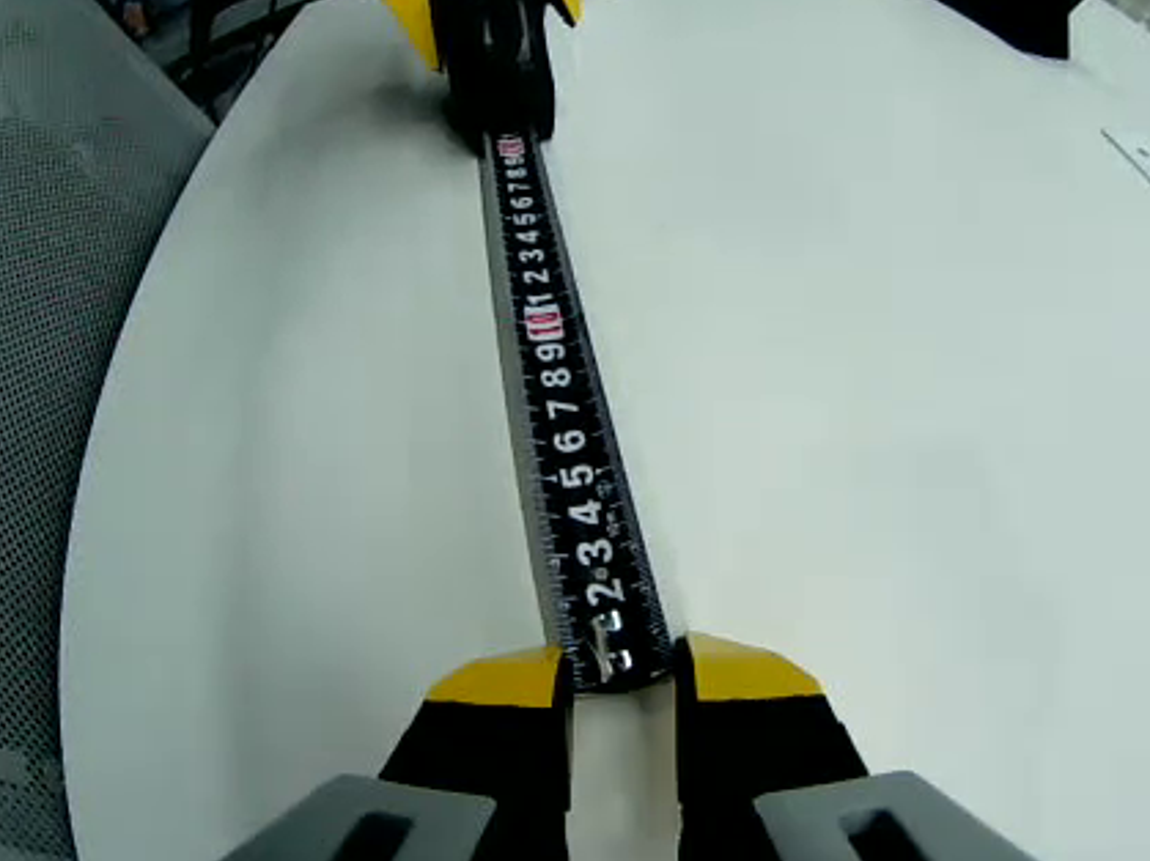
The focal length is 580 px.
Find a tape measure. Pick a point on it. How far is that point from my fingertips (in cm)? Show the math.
Where the fingertips would meet: pixel (624, 638), depth ≈ 12.5 cm
Tape measure: pixel (605, 615), depth ≈ 11.5 cm
Forward = object depth - fingertip depth = 11.5 - 12.5 = -1.0 cm
Right of the fingertips ≈ -0.4 cm
Down from the fingertips ≈ -1.0 cm
Distance = √(forward² + right² + down²) = √((-1.0)² + (-0.4)² + (-1.0)²) = 1.5 cm
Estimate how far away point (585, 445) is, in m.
0.142
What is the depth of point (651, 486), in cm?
14.9
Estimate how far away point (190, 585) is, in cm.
13.4
